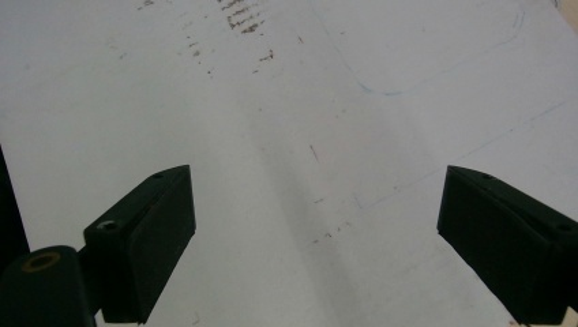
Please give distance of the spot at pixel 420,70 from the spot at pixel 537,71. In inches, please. approx. 4.0 inches
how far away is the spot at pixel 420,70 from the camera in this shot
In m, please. approx. 0.261 metres
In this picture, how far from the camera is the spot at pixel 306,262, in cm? approx. 22.6 centimetres
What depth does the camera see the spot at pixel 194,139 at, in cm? approx. 24.9 centimetres
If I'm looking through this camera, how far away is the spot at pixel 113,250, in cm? approx. 6.2 centimetres
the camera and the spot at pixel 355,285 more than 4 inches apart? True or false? true
